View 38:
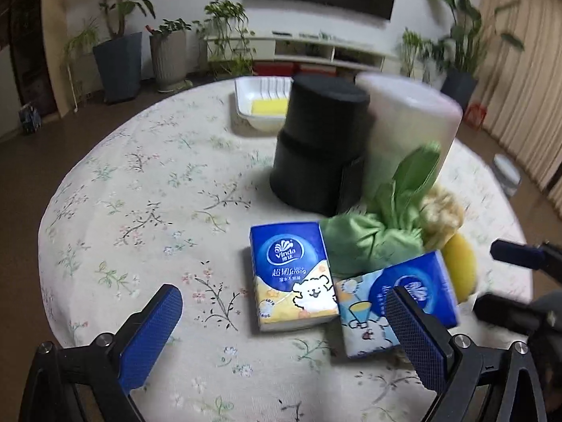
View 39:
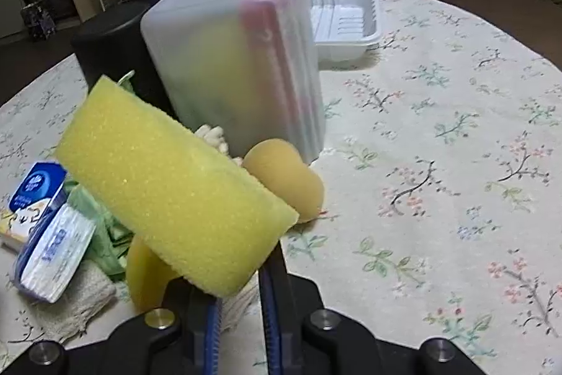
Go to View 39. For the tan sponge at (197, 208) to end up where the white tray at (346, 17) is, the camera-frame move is 144 mm to the right, 180 mm up and 363 mm forward.
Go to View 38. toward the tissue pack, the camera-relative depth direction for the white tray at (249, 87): closer
